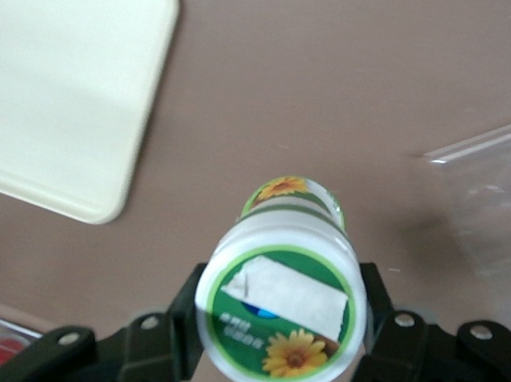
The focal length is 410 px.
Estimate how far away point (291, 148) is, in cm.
41.6
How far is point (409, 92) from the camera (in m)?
0.401
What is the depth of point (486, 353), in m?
0.091
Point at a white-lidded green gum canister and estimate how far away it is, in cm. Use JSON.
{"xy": [281, 292], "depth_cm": 12.4}
